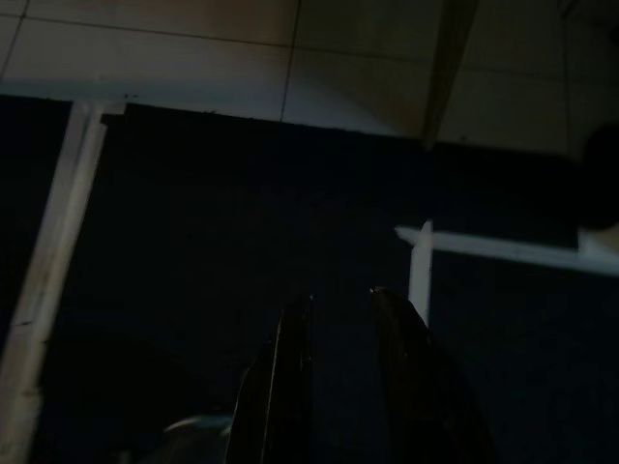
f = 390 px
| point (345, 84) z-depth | 0.66 metres |
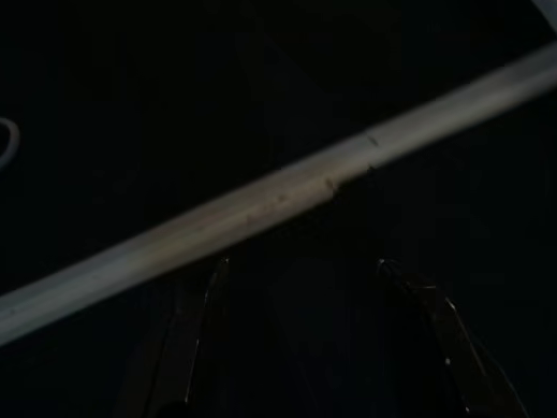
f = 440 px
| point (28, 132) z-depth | 0.68 metres |
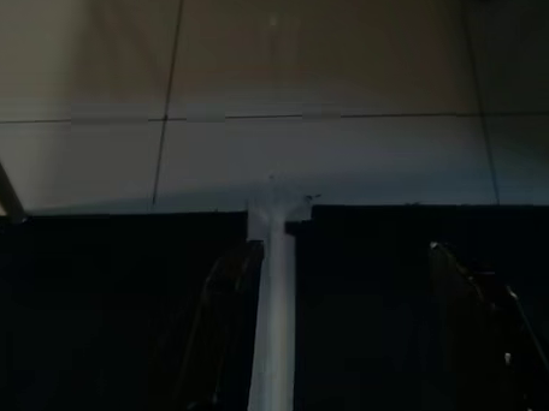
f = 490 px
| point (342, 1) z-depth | 0.84 metres |
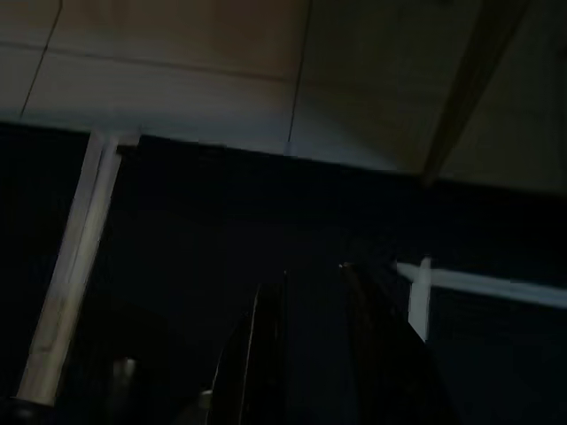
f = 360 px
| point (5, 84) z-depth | 0.65 metres |
